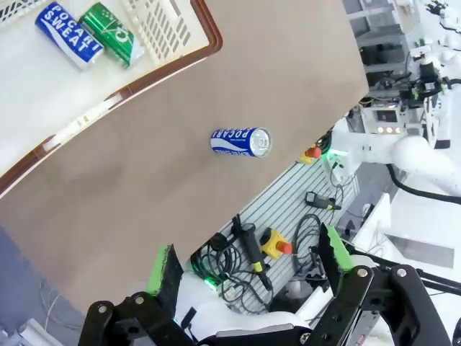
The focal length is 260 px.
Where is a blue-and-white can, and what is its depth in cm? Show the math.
Position in the image: (252, 140)
Endpoints: (240, 128), (240, 155)
Apparent span = 155 - 128 = 27 px
Physical span ≈ 4.9 cm
Distance = focal length × physical span / apparent span = 260 × 4.9 / 27 = 47.2 cm
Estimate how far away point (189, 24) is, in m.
0.381
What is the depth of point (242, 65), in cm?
52.0
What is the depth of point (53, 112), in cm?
35.1
